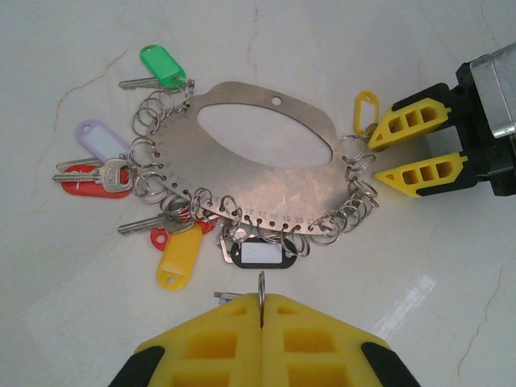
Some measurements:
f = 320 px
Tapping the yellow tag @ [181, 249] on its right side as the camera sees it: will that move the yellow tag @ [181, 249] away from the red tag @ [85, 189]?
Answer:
No
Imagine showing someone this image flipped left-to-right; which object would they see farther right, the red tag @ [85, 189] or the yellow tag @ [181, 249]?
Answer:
The red tag
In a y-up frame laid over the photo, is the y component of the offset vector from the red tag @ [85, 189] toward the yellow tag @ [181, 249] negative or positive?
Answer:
Negative
